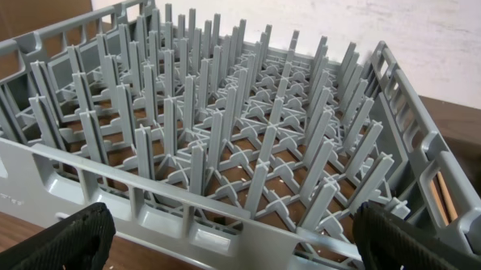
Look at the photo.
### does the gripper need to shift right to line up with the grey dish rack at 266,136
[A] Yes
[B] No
[A]

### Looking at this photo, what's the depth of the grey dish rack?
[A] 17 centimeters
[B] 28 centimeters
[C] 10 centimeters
[B]

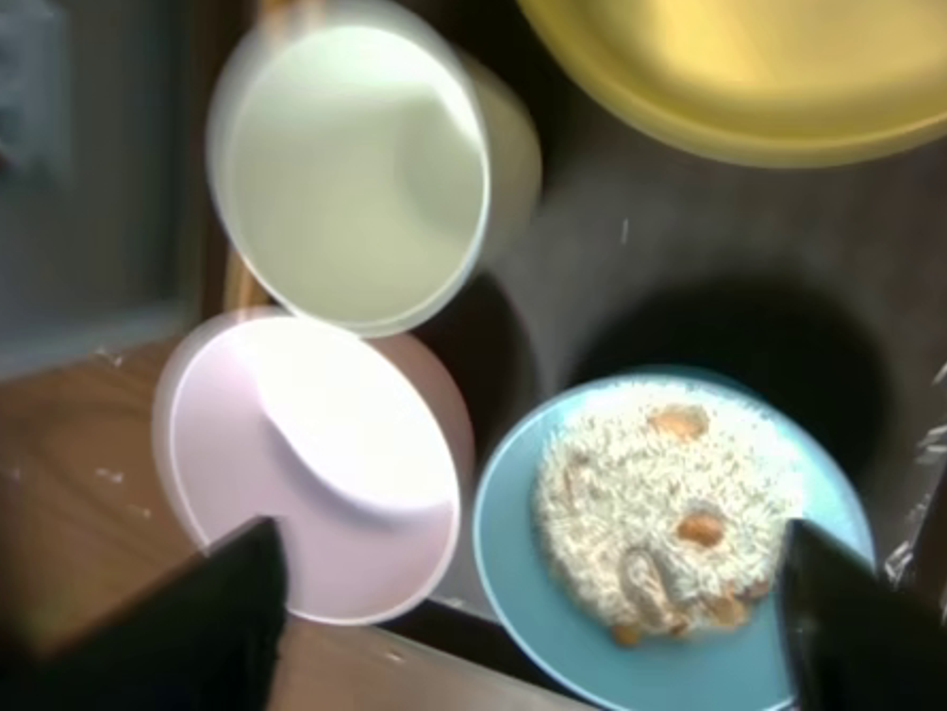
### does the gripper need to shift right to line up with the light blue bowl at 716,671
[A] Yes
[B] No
[A]

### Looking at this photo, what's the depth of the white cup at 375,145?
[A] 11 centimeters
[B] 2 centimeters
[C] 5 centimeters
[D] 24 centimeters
[D]

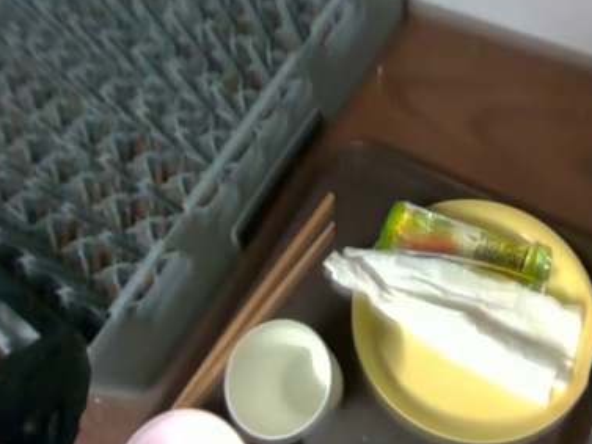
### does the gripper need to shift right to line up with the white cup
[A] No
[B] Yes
[A]

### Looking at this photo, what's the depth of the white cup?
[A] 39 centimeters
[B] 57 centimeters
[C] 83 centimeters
[A]

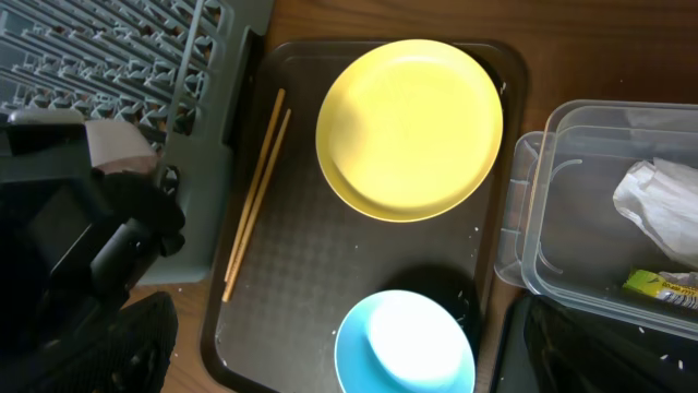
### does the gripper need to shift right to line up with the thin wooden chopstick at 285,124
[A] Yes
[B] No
[B]

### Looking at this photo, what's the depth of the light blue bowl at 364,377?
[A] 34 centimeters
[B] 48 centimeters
[A]

